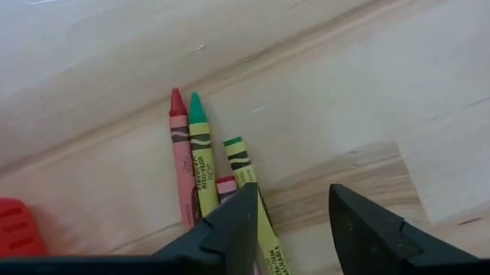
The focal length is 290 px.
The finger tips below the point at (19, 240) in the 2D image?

No.

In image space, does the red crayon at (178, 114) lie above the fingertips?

Yes.

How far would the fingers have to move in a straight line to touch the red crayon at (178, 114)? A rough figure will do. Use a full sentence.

Right now, the red crayon at (178, 114) is 6 cm from the gripper tips.

